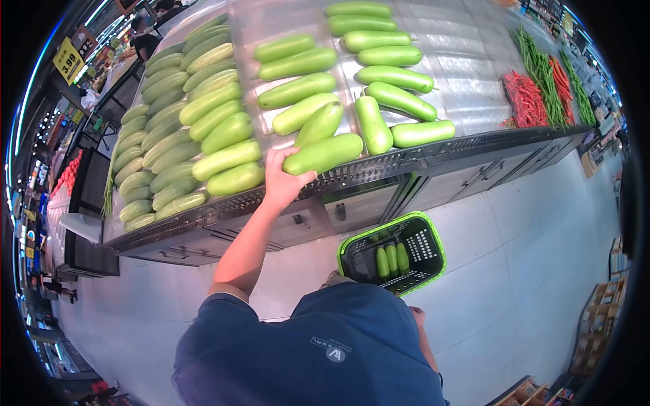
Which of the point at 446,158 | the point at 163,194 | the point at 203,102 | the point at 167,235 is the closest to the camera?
the point at 203,102

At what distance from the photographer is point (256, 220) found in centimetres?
39.4

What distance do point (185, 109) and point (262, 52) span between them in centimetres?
30.7

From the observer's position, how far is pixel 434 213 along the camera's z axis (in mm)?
1425

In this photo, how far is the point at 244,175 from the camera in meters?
0.523

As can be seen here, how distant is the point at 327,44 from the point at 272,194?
547 mm

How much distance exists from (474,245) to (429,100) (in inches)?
53.44

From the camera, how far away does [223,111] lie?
0.514 metres

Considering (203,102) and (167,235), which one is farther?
(167,235)

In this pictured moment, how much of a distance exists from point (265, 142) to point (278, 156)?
221 mm

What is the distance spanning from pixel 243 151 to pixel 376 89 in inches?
16.18

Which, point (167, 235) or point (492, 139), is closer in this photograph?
point (492, 139)

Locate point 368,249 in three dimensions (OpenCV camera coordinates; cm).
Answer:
(31.6, 28.7, 136.4)

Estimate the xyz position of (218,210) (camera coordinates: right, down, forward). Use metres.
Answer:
(-0.354, 0.013, 0.645)

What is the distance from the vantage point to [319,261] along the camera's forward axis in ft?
4.817

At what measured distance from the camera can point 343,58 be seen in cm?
54.4

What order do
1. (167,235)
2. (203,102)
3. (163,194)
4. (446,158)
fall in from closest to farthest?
(203,102)
(163,194)
(446,158)
(167,235)

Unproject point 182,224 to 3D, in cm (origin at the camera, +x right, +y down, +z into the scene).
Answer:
(-53.6, 6.5, 66.1)

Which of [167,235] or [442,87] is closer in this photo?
[442,87]

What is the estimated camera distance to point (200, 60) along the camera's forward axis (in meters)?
0.476

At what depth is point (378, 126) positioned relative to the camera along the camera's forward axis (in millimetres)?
513

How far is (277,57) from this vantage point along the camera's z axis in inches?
18.81

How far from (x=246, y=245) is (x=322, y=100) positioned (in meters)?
0.405
